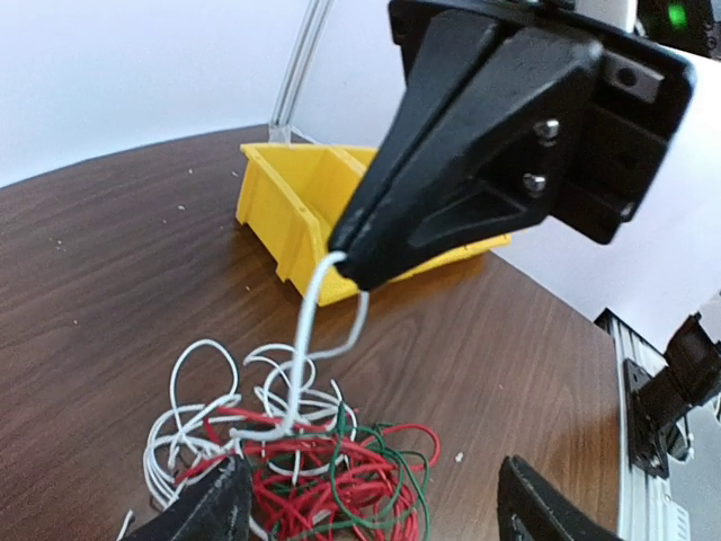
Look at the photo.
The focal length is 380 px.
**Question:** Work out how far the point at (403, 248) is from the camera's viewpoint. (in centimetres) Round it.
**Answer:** ~9 centimetres

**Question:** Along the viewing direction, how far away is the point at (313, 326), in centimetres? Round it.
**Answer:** ~31 centimetres

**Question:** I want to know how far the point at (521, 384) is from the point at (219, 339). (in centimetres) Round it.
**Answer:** ~28 centimetres

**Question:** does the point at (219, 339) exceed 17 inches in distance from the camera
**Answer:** No

